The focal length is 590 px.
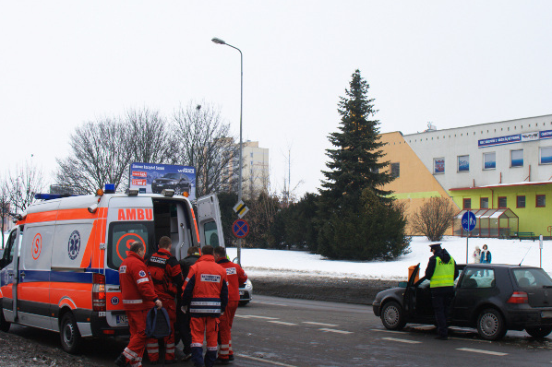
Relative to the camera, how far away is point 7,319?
1109 cm

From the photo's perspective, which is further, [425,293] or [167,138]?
[167,138]

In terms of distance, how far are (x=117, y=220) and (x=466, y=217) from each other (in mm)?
14955

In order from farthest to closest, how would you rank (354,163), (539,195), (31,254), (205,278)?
(539,195), (354,163), (31,254), (205,278)

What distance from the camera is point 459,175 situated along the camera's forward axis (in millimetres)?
54016

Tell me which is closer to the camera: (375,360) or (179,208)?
(375,360)

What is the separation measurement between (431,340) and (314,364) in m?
3.27

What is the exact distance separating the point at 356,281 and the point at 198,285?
53.8ft

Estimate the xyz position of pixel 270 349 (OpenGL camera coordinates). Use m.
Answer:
(-0.08, -2.74, -9.75)

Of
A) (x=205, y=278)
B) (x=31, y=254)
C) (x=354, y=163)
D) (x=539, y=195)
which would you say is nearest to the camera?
(x=205, y=278)

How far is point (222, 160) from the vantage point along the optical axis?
48725 mm

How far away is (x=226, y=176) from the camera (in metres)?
50.5

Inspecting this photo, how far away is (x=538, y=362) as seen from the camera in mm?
8542

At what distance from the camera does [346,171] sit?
39261mm

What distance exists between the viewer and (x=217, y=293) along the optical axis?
8.00 meters

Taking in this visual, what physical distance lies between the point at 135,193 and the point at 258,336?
389 cm

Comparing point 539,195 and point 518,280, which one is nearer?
point 518,280

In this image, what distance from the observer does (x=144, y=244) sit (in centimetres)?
922

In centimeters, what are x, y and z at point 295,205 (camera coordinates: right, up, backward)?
(145, -158, -4301)

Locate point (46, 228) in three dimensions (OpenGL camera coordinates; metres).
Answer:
(-3.89, -0.76, -10.06)

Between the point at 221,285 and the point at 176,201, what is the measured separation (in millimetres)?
2407

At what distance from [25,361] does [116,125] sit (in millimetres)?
43486

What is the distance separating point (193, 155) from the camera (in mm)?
48319
